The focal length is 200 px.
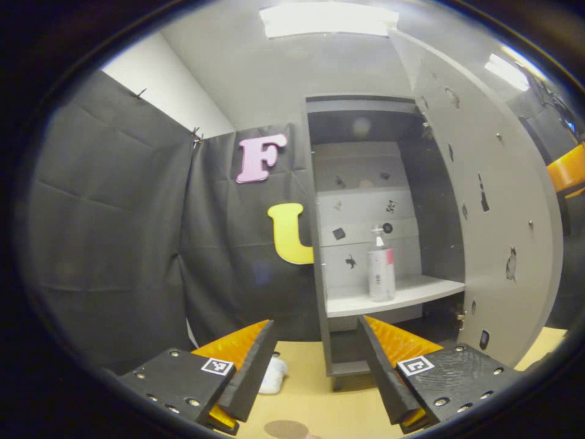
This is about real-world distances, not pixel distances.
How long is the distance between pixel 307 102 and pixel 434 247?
655mm

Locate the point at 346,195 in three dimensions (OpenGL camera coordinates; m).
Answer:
(0.203, 0.105, -0.711)

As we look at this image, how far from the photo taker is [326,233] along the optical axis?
69.6cm

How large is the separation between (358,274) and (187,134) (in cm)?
143.9

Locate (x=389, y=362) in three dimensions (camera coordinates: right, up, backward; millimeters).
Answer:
(47, -85, -65)

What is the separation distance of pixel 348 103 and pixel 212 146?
0.982 metres

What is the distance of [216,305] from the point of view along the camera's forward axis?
85.7 centimetres

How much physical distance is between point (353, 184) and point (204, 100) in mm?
2350

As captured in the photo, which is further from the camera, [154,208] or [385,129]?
[154,208]

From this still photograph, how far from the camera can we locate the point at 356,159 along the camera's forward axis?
2.414 ft

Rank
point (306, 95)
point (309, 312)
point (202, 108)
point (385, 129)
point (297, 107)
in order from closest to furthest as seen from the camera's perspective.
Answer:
point (306, 95), point (385, 129), point (309, 312), point (202, 108), point (297, 107)

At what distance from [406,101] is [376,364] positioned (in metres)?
0.715

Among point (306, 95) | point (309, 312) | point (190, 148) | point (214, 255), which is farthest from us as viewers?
point (190, 148)

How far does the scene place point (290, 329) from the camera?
0.781 metres

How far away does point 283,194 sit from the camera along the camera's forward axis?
0.953 meters

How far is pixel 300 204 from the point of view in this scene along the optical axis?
915 mm

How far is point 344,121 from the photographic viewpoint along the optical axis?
548 millimetres

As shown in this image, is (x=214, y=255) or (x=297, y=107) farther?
(x=297, y=107)

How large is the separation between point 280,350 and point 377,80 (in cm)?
289.7

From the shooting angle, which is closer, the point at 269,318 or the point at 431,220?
the point at 431,220

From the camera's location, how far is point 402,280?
56.1 cm

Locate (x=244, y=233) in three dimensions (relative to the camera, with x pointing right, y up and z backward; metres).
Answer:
(-0.234, -0.078, -0.924)

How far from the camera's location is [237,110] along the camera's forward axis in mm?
2301
